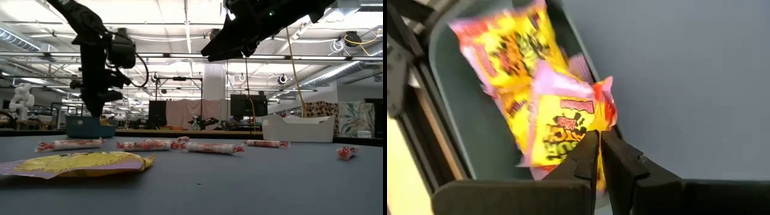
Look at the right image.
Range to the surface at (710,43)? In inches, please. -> 5.4 in.
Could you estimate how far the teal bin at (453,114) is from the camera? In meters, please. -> 0.135 m.
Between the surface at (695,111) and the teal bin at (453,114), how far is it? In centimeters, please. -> 17.4 cm.
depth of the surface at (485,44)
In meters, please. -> 0.127 m.
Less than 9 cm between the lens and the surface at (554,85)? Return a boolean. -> False
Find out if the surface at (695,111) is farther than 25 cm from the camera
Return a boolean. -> False
